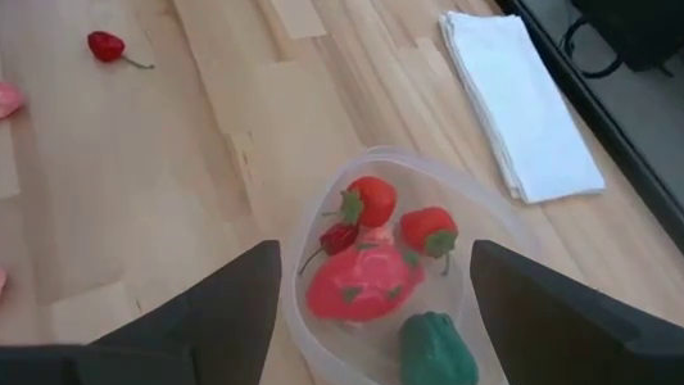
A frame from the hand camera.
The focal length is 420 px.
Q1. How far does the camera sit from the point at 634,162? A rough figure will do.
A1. 43 centimetres.

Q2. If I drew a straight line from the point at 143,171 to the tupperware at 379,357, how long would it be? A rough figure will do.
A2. 21 centimetres.

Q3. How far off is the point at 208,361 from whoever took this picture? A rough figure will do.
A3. 6 centimetres.

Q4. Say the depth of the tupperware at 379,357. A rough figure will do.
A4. 28 centimetres.

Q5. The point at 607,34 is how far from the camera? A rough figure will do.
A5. 203 centimetres.

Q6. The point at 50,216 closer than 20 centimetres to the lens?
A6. Nope.

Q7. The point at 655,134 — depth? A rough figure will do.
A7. 185 centimetres.

